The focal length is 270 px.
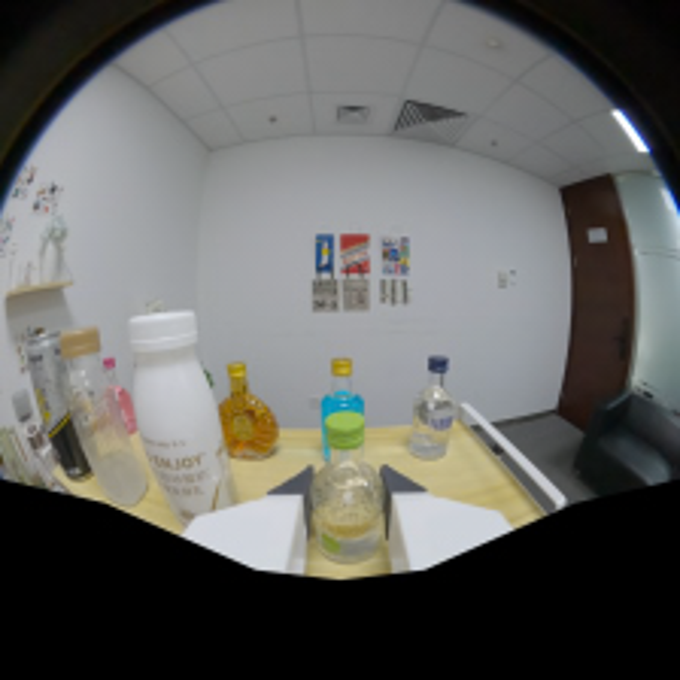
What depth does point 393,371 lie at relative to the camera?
1984 mm

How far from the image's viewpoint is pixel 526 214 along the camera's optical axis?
178.0 centimetres

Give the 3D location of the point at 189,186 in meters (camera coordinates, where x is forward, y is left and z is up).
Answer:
(1.480, 1.121, 1.159)

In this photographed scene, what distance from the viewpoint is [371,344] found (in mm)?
1944

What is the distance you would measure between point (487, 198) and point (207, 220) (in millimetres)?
2310

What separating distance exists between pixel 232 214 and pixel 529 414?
3263 mm

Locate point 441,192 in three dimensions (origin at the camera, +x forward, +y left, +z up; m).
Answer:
(1.754, -0.806, 1.186)

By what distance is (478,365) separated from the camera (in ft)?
6.564

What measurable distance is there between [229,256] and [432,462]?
1.976 metres

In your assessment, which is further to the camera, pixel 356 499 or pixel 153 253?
pixel 153 253

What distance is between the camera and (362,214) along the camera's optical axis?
1.778 meters

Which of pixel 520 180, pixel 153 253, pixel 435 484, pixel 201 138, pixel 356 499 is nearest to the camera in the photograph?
pixel 356 499

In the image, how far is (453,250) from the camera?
1838 mm

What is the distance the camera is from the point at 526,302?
1.921m

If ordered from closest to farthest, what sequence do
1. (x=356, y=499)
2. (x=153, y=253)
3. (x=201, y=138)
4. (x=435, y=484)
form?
(x=356, y=499)
(x=435, y=484)
(x=153, y=253)
(x=201, y=138)

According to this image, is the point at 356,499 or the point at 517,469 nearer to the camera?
the point at 356,499

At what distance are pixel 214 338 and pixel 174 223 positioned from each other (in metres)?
0.934

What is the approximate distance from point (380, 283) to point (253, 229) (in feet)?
3.383

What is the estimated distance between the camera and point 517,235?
181.7cm

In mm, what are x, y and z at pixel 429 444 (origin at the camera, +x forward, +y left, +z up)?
(222, -82, -95)

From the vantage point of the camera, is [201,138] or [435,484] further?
[201,138]

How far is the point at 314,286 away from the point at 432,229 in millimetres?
1005

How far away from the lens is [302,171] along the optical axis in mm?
1703
